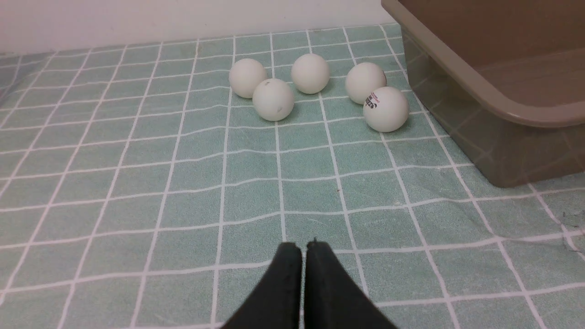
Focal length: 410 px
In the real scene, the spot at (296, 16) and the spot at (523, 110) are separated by 35.4 centimetres, point to point.
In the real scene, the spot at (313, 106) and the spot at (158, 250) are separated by 20.8 centimetres, point to point.
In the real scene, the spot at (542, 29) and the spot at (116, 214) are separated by 45.2 centimetres, point to point.
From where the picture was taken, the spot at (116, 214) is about 31.7 centimetres away.
